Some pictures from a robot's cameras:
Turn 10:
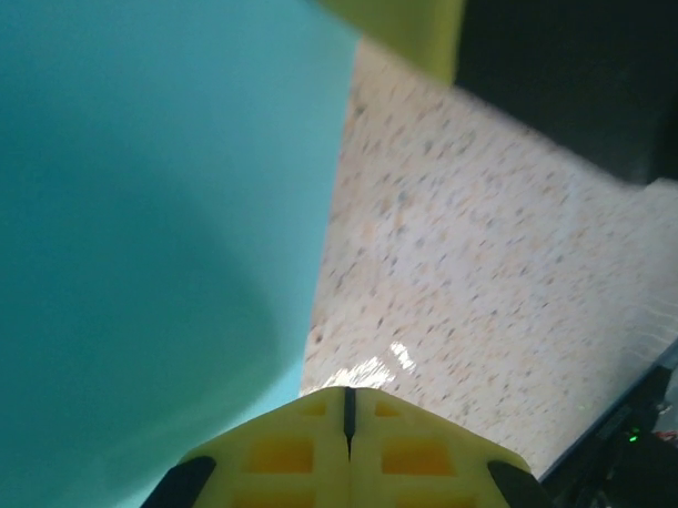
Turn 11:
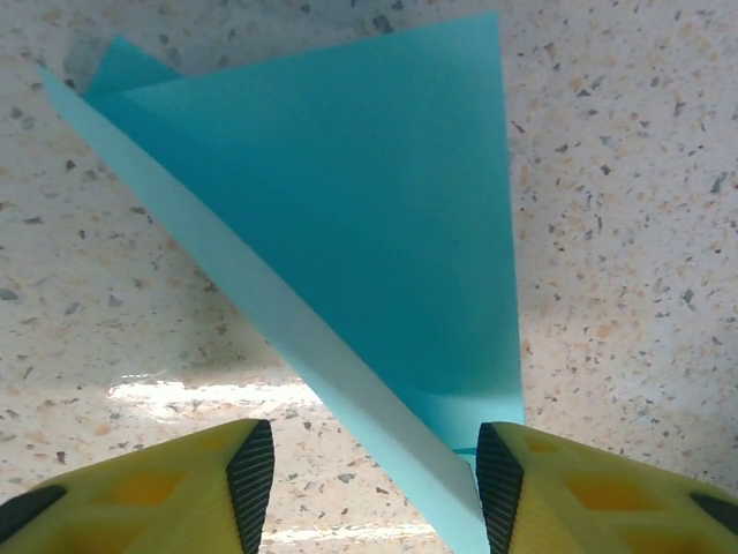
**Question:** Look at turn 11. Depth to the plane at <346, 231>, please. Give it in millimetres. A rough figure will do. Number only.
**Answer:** 102

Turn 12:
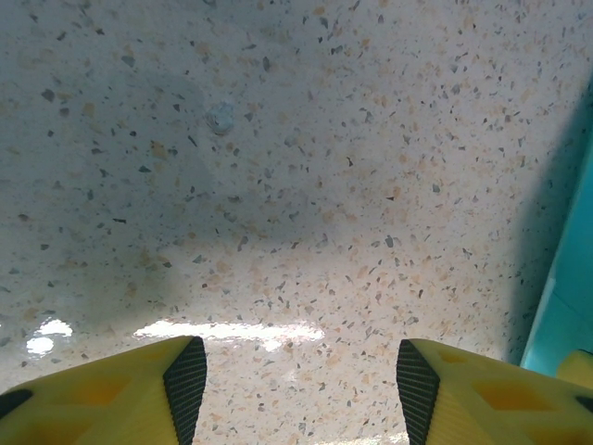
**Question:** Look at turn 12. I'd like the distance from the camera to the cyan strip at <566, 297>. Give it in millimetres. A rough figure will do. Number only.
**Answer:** 146

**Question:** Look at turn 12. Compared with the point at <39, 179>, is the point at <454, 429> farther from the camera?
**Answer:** No

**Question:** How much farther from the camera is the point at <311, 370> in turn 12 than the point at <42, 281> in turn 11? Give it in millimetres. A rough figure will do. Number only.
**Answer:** 38

